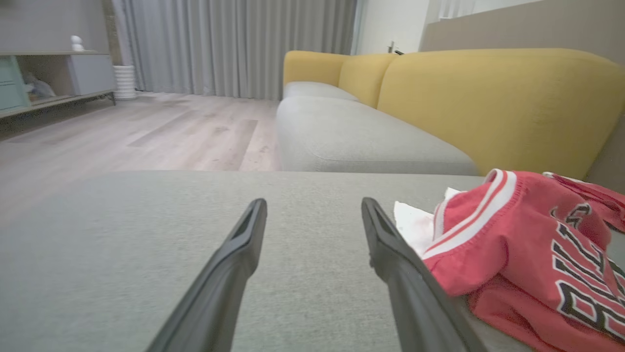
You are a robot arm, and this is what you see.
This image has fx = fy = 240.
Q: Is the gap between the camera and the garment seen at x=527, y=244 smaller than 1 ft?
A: Yes.
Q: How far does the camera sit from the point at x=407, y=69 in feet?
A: 4.2 ft.
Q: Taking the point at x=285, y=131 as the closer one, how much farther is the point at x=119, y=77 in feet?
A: 4.8 ft.
